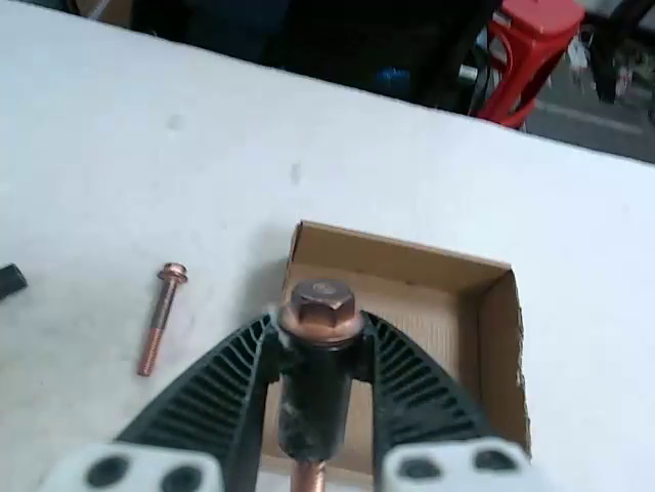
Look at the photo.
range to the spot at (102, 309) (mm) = 312
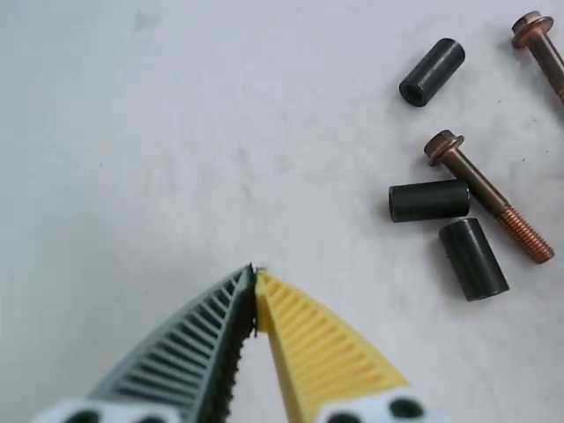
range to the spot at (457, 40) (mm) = 227
